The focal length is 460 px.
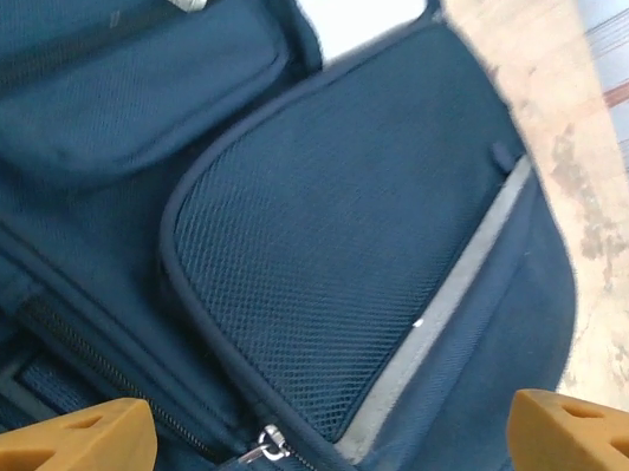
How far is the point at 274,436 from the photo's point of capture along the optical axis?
14.2 cm

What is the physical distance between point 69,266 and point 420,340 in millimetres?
122

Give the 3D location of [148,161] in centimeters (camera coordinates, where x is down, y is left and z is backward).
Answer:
(-2.3, 5.1, -14.4)

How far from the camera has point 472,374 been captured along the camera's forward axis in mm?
182

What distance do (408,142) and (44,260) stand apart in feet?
0.508

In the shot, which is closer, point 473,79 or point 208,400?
point 208,400

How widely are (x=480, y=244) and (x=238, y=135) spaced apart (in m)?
0.126

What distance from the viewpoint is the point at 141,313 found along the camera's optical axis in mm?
139

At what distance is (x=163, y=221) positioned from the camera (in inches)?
5.42

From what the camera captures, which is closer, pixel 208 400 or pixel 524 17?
pixel 208 400

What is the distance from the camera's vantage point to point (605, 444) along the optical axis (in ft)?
0.219

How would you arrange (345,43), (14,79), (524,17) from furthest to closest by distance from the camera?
(524,17) > (345,43) > (14,79)

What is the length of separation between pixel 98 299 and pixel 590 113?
2.190ft

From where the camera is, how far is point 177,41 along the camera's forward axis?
162 millimetres

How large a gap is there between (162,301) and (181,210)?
2.9cm

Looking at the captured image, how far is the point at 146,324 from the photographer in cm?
13.9

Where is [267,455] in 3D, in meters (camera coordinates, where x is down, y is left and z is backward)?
(0.070, 0.015, -0.145)

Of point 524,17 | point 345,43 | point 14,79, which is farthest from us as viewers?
point 524,17

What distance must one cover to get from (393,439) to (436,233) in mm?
93

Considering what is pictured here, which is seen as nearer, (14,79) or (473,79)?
(14,79)

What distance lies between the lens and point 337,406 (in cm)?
15.0

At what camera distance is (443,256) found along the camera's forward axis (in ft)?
0.668

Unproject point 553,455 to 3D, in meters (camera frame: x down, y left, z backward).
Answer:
(0.037, -0.040, -0.075)
